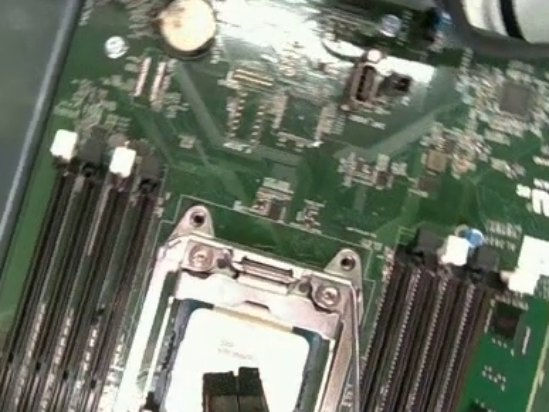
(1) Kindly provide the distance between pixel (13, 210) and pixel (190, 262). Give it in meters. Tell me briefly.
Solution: Measured in 3D, the distance from pixel (13, 210) to pixel (190, 262) is 0.066 m.
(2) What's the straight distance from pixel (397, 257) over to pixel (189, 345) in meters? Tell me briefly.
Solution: The actual distance between pixel (397, 257) and pixel (189, 345) is close to 0.079 m.
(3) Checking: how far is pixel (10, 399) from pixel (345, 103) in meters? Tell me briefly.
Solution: Measured point to point, pixel (10, 399) and pixel (345, 103) are 0.160 m apart.
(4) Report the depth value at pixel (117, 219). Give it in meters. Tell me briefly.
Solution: The camera is separated from pixel (117, 219) by 0.195 m.
